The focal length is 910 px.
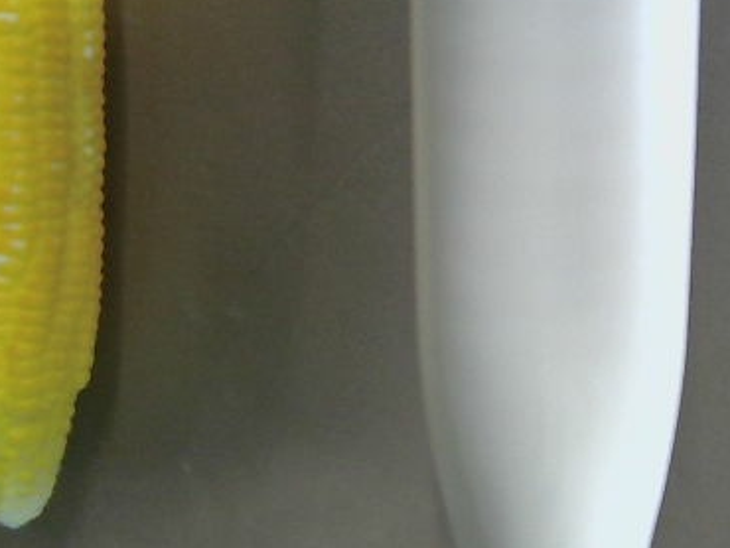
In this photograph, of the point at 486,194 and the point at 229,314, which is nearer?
the point at 486,194

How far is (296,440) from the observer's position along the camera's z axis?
0.23 meters

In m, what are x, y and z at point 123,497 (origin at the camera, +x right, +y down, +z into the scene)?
(-0.064, 0.060, 0.252)

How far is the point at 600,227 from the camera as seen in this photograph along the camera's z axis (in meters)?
0.11

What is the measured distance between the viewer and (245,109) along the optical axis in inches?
8.83

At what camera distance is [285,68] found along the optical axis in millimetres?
219

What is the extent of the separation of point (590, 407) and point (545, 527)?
0.055 feet

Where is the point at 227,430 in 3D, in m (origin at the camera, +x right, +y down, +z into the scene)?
(-0.035, 0.040, 0.237)

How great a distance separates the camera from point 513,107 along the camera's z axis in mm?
115

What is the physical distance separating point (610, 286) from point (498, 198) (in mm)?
18

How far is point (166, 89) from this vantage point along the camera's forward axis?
231mm

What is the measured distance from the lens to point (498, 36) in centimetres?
11.6

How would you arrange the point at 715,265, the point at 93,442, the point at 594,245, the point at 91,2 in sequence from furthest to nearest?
1. the point at 93,442
2. the point at 91,2
3. the point at 715,265
4. the point at 594,245

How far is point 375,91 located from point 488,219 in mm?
102

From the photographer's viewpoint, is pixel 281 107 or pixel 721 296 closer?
pixel 721 296

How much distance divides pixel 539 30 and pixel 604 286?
3.4 centimetres

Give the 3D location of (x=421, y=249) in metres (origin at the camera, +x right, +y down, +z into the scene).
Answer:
(0.008, -0.003, 0.126)

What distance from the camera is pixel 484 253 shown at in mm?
118

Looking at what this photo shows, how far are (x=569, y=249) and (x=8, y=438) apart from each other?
154mm

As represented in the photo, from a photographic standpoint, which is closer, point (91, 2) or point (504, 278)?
point (504, 278)

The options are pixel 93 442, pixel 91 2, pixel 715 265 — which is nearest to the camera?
pixel 715 265

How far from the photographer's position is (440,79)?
0.12 metres

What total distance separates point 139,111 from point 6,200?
4.4 cm
